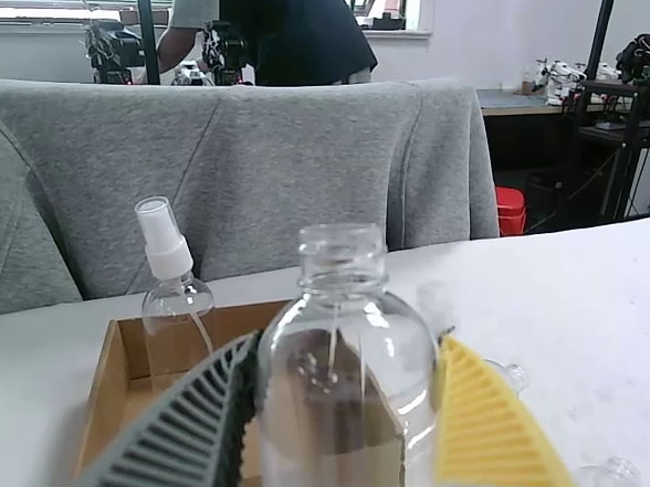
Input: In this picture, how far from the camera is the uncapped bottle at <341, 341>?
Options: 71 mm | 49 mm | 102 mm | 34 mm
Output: 102 mm
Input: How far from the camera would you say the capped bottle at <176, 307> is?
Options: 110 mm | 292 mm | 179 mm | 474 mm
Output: 292 mm
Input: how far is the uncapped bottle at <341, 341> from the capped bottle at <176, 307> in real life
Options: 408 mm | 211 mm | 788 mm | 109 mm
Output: 211 mm
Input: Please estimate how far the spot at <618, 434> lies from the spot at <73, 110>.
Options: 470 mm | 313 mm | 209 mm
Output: 470 mm
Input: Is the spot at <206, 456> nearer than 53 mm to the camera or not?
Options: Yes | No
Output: No
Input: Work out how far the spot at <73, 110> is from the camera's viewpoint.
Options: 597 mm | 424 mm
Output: 424 mm
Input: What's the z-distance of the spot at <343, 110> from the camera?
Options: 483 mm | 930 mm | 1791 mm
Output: 483 mm
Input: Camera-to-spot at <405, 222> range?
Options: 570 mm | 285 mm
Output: 570 mm
